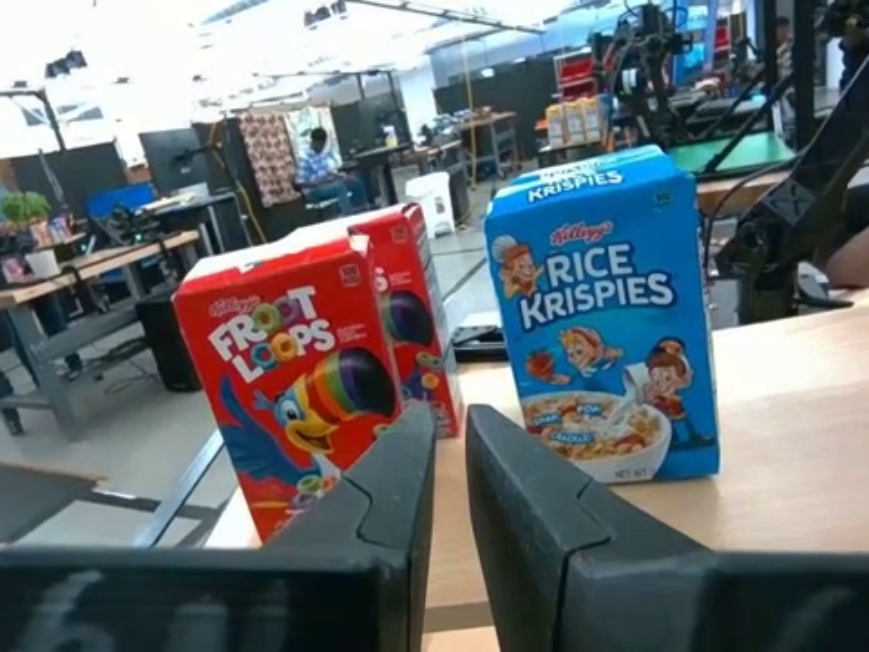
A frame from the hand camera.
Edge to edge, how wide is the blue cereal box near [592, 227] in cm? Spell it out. seven centimetres
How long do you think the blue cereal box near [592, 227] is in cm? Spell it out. thirteen centimetres
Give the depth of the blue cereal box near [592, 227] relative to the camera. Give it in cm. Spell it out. twenty-one centimetres
